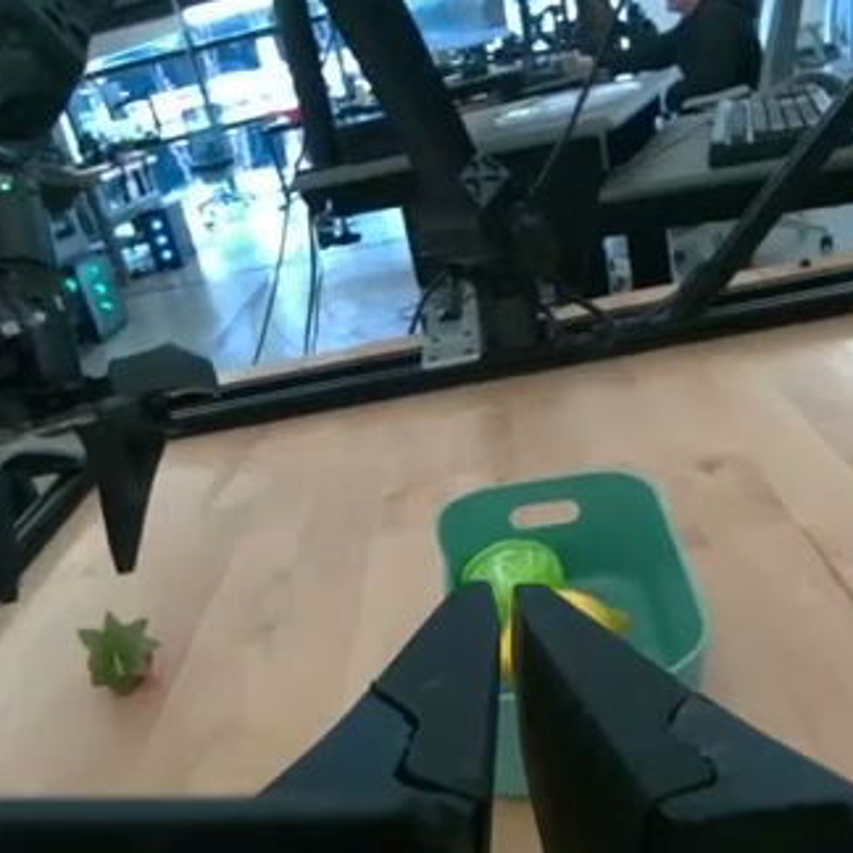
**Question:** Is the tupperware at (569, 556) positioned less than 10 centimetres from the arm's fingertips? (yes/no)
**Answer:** no

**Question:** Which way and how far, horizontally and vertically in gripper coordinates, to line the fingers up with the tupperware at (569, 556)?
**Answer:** 5.8 centimetres to the right, then 12.7 centimetres down

